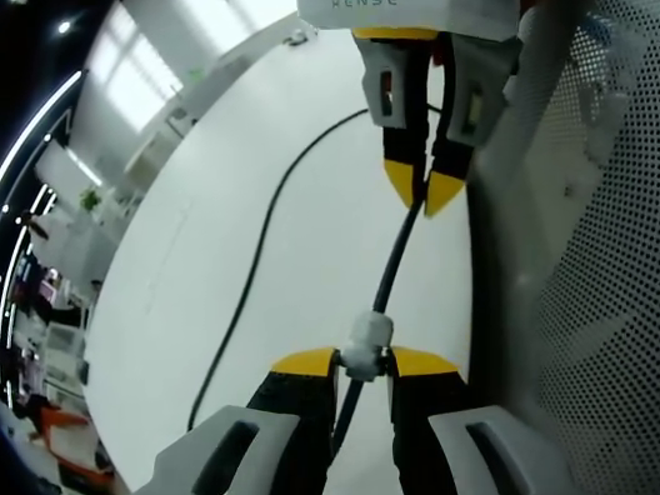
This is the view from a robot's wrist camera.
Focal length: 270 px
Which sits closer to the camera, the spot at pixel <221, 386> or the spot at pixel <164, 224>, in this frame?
spot at pixel <221, 386>
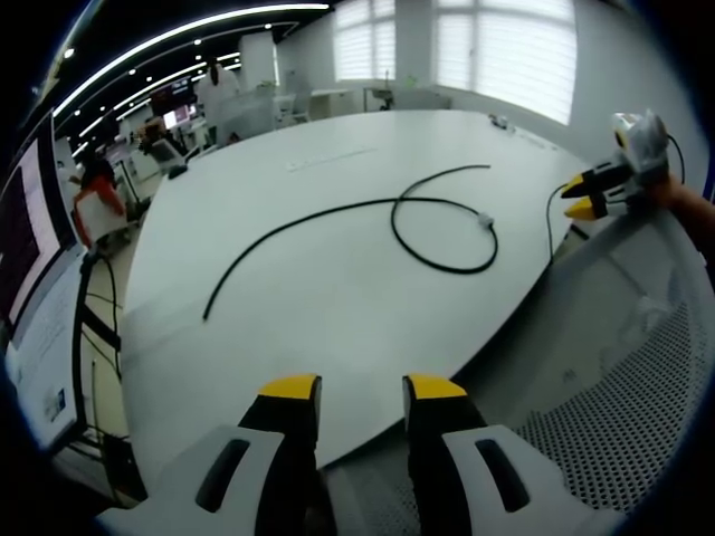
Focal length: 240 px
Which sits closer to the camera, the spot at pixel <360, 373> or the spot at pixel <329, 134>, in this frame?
spot at pixel <360, 373>
